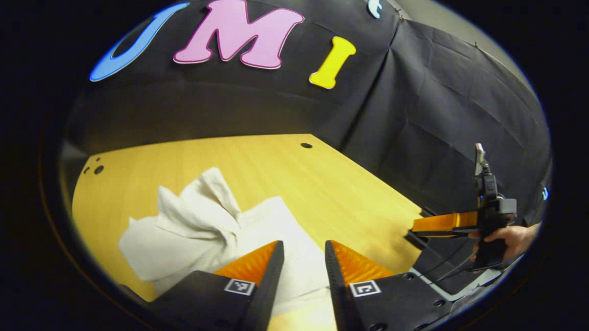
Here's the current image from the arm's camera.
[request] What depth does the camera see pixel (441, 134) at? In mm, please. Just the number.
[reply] 607
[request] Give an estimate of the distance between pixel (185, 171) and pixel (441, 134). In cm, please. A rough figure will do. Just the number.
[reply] 111
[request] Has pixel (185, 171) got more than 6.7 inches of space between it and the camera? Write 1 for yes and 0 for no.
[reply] 1
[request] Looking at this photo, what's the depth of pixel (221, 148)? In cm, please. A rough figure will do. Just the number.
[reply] 46
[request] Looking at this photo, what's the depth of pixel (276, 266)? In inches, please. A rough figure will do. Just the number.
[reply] 4
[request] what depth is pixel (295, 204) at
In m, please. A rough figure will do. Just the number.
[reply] 0.34
